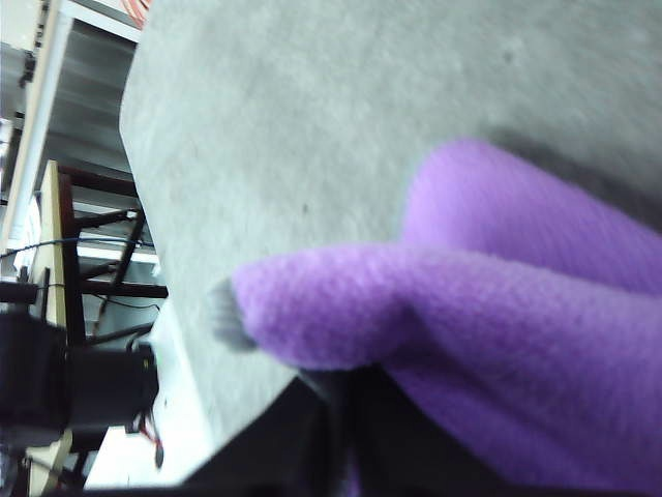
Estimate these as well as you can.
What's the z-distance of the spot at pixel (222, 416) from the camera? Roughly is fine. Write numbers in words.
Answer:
Twenty-eight centimetres.
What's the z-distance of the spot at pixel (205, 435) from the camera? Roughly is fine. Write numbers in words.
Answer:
Thirty centimetres.
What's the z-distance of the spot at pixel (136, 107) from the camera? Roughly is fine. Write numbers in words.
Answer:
Fifty-seven centimetres.
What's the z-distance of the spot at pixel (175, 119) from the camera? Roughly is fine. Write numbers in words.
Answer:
Forty-four centimetres.
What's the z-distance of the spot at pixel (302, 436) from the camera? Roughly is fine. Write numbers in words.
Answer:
Eight centimetres.
